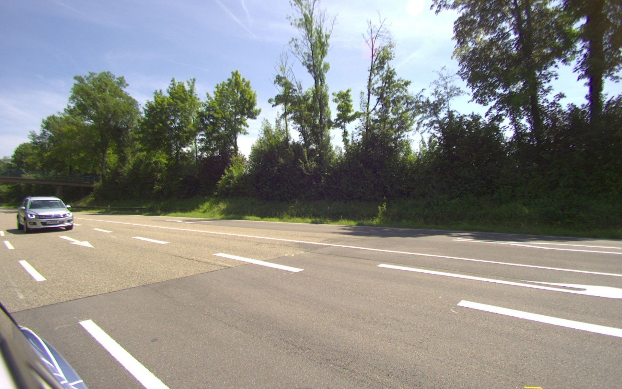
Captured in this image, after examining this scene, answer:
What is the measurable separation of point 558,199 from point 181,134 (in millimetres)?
33833

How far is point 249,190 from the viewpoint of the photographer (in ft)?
99.5

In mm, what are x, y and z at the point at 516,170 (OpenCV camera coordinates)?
(11120, -1201, 17056)

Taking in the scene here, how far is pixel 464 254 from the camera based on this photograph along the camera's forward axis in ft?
25.5

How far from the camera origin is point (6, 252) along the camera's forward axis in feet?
31.6

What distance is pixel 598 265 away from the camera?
6.33m

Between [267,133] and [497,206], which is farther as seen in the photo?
[267,133]

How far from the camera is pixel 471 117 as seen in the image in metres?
19.2

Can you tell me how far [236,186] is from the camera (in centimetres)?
3141

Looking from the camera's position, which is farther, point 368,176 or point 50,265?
point 368,176

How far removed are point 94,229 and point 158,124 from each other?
22.8 m

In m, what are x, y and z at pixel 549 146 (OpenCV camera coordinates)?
(12.01, -2.23, 15.93)

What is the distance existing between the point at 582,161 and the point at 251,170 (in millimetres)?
23120

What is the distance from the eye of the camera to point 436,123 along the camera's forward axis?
19771 mm

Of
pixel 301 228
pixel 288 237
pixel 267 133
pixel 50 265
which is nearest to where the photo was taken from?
pixel 50 265

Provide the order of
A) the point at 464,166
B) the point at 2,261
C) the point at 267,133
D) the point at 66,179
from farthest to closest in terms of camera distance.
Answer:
the point at 66,179, the point at 267,133, the point at 464,166, the point at 2,261

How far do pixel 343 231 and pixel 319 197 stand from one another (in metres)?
10.8

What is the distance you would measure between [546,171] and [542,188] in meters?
0.92

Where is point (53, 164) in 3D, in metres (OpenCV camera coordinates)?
(-52.11, -5.76, 66.76)

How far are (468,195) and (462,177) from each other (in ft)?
4.19

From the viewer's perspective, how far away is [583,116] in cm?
1592

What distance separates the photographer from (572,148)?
1529cm

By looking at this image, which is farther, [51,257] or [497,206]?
[497,206]
